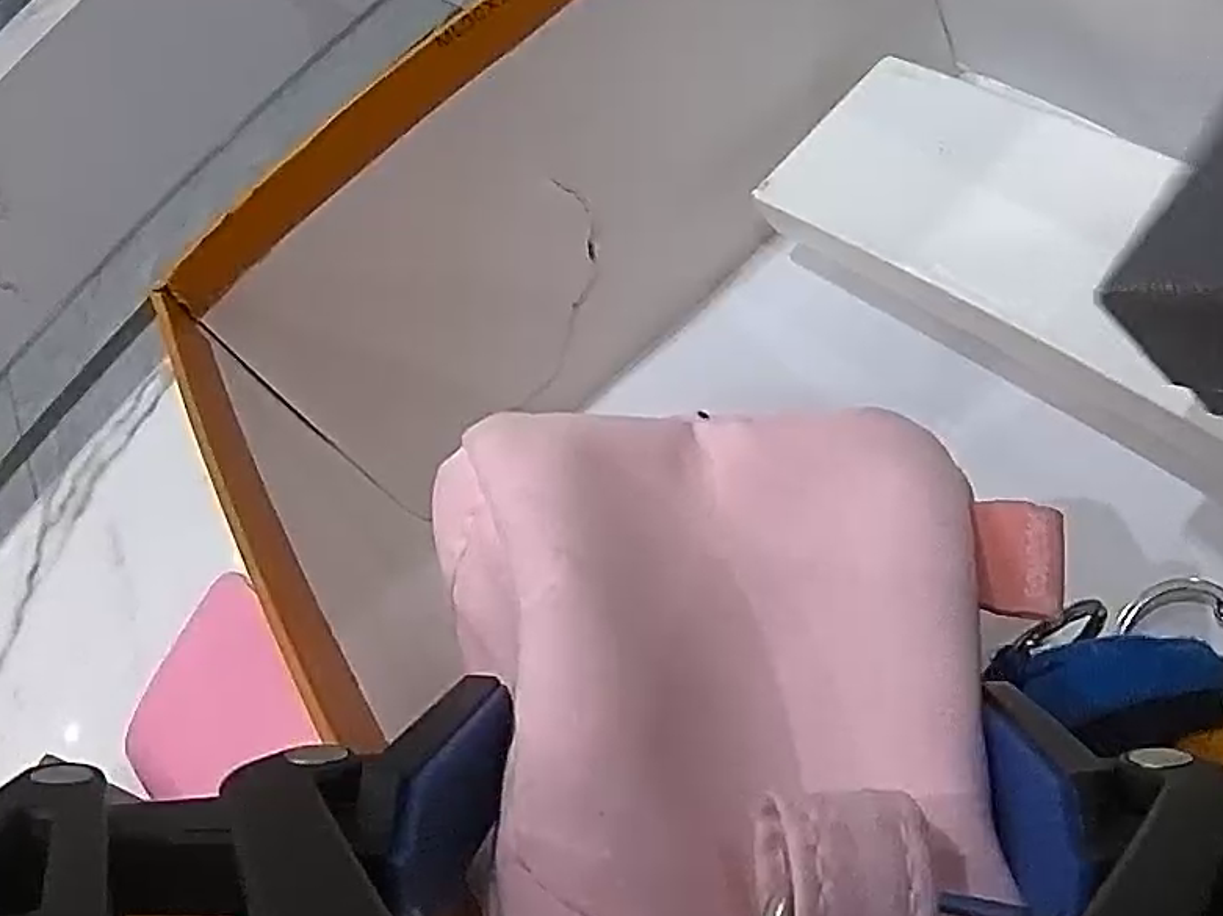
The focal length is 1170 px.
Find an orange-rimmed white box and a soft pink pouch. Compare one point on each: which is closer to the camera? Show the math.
Orange-rimmed white box: at (495, 14), depth: about 24.3 cm
Soft pink pouch: at (722, 622), depth: about 13.1 cm
Depths: 13.1 < 24.3
Closer: soft pink pouch
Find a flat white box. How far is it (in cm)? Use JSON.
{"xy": [988, 230], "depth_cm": 25.5}
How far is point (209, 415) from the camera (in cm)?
19.7
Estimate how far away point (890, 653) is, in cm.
12.9
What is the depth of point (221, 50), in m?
1.400
